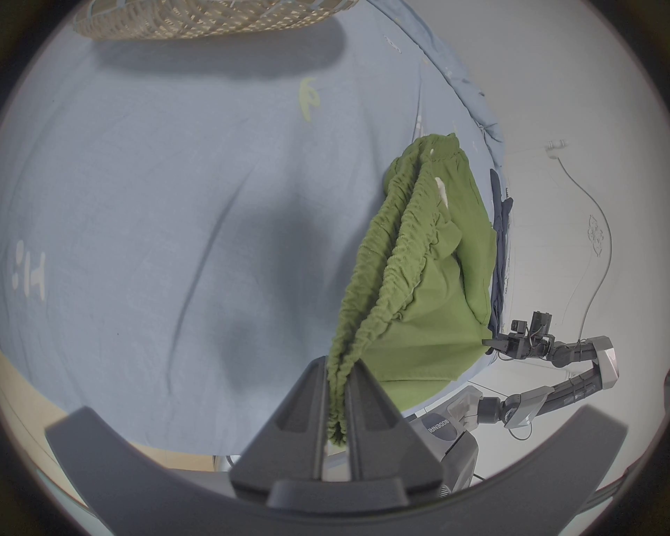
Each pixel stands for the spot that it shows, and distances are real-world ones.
Query: Say how far the spot at column 270, row 269 is from the spot at column 262, row 419.
Result: ~4.4 inches
Query: How far is it from the spot at column 391, row 136 over to the spot at column 374, row 141?
Result: Close to 1.3 inches.
Query: Which is further into the scene, the spot at column 270, row 269 or the spot at column 391, row 136?
Result: The spot at column 391, row 136 is farther.
Query: Tell me: the spot at column 268, row 315 or the spot at column 374, row 141, which is nearer the camera?
Result: The spot at column 268, row 315, I think.
Query: Taking depth into account, what's the distance between the spot at column 292, row 237 and the spot at column 268, row 315?
Result: Estimated: 2.0 inches.
Query: If I'm looking through this camera, how far away is the spot at column 313, row 204?
Result: Roughly 4.8 inches from the viewpoint.
Query: What's the camera's distance to the spot at column 262, row 419?
Result: Around 4.0 inches.
